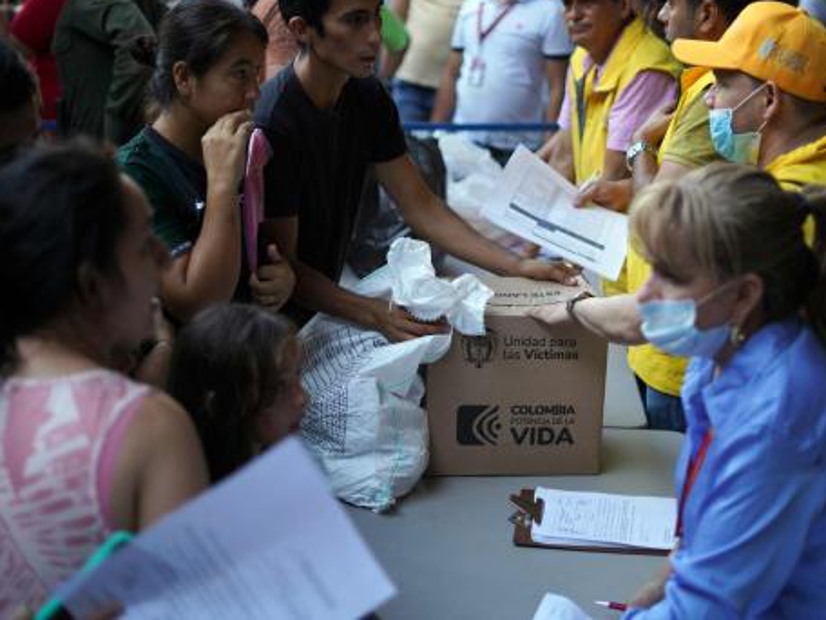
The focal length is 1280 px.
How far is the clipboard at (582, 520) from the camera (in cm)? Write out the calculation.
Edge pixels: (511, 514), (676, 525)
Real size ≈ 33.4 cm
Apparent size = √((676 - 511)² + (525 - 514)²) = 165 px
Distance = focal length · real size / apparent size = 1280 · 33.4 / 165 = 259.1 cm
